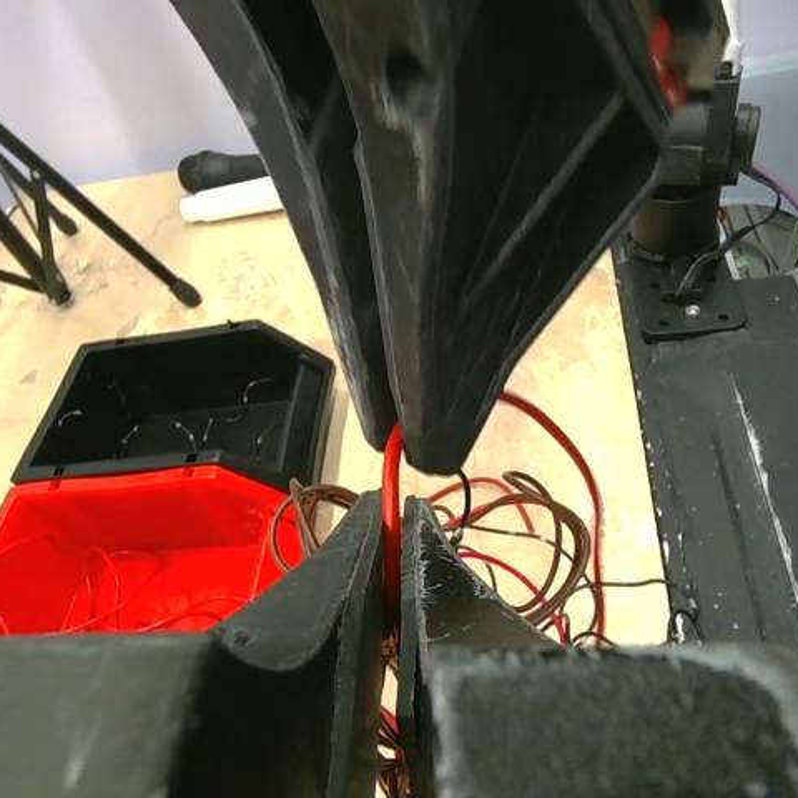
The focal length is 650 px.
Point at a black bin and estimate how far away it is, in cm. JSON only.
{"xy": [233, 394], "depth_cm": 49.0}
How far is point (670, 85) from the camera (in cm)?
11.8
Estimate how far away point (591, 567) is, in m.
0.368
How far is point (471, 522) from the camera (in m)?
0.403
